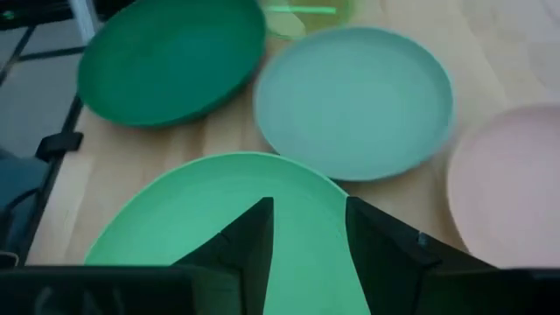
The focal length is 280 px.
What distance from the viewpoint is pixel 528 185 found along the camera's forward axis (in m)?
0.240

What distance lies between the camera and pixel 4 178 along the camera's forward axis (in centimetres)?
31.9

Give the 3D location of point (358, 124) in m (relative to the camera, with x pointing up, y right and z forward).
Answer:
(0.036, 0.079, 0.288)

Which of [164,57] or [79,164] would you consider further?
[164,57]

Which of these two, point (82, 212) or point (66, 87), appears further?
point (66, 87)

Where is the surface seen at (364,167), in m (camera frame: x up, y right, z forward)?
(-0.007, 0.078, 0.264)

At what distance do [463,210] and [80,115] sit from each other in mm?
440

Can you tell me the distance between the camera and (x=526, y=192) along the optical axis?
0.780 ft

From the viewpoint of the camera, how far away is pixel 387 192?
25.5 centimetres

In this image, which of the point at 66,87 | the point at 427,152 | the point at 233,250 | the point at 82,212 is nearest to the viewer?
the point at 233,250

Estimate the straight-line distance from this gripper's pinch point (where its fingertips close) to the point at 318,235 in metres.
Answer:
0.129

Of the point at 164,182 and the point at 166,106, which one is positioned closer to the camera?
the point at 164,182

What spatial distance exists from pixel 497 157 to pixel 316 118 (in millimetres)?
171

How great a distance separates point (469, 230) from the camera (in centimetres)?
23.0

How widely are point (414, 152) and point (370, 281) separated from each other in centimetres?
20.8

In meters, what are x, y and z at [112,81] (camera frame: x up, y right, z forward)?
(0.099, -0.214, 0.357)

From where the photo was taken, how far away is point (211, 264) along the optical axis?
58 millimetres

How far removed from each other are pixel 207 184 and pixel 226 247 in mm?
202

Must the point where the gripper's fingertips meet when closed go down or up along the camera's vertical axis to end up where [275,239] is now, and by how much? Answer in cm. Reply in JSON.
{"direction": "down", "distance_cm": 4.8}

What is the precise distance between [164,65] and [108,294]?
0.389 m

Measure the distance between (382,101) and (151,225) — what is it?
0.257m

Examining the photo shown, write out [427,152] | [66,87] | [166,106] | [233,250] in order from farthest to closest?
1. [66,87]
2. [166,106]
3. [427,152]
4. [233,250]

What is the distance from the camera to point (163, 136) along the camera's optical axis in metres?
0.323

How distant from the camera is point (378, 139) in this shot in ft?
0.908

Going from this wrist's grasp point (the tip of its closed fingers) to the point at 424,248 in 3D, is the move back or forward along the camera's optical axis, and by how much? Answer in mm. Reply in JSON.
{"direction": "back", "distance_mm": 44}

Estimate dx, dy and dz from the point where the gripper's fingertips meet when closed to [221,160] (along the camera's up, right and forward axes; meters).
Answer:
(0.018, -0.063, 0.145)

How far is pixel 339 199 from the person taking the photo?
222 mm
